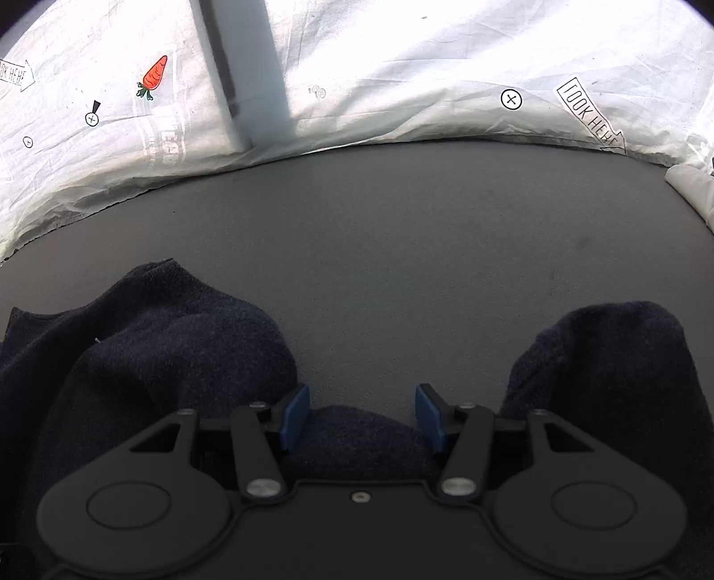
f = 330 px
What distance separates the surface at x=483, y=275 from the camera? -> 21.4 cm
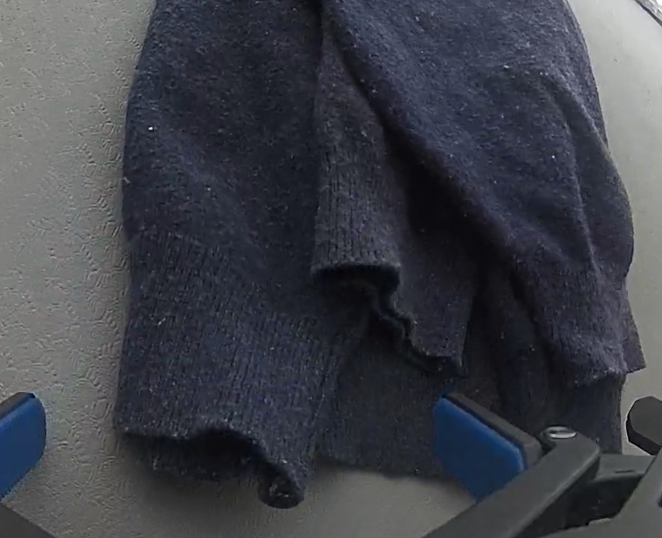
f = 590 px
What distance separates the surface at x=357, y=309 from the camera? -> 18.5 cm
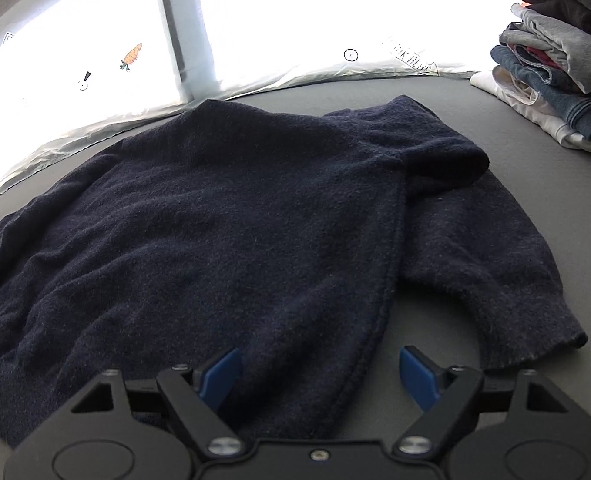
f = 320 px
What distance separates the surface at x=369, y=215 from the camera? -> 20.9 cm
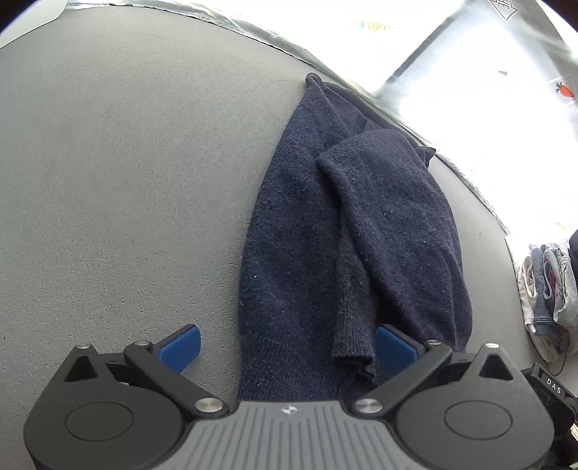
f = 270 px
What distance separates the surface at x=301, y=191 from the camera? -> 21.7 cm
